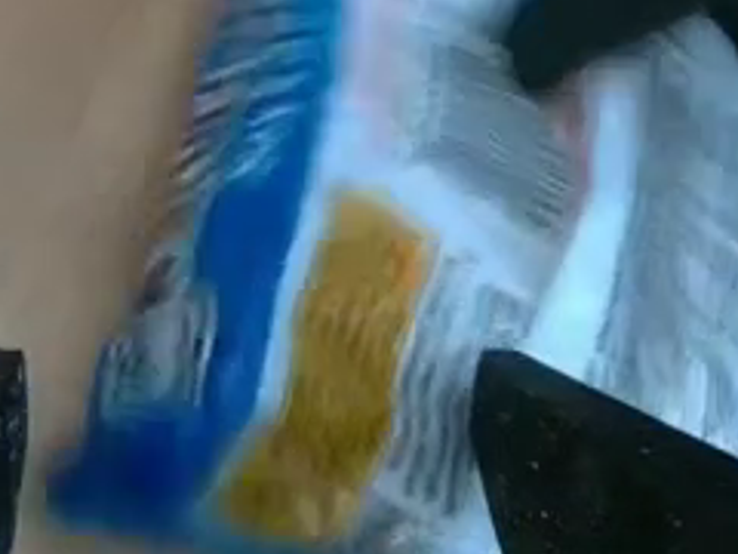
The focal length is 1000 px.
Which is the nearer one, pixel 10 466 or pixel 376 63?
pixel 10 466

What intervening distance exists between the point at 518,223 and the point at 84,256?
0.199 ft

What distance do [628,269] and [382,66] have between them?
49mm

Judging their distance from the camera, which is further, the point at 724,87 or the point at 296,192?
the point at 724,87

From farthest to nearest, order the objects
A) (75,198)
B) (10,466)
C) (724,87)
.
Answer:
1. (724,87)
2. (75,198)
3. (10,466)

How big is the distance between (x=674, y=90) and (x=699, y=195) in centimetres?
1.7

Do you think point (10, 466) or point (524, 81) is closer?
point (10, 466)

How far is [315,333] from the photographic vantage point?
0.122 meters

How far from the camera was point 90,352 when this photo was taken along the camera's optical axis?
0.135 meters

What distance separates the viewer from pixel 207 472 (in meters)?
0.114

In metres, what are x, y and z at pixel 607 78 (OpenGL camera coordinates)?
(0.034, 0.030, -0.158)

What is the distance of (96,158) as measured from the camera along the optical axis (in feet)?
0.472

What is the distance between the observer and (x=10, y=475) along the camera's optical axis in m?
0.093

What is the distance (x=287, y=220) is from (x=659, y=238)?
64 millimetres

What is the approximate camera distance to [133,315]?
5.38 inches

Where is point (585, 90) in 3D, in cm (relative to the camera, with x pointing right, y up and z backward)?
(3.1, 2.8, -15.4)

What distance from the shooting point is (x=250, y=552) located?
0.121 meters

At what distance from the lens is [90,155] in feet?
0.470

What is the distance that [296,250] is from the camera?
0.123 m

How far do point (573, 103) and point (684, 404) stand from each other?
4.6 centimetres

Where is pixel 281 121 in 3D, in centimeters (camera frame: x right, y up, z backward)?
(-1.2, 2.0, -12.8)

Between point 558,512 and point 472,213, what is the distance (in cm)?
5.4

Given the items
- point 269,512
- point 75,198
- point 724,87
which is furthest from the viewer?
point 724,87
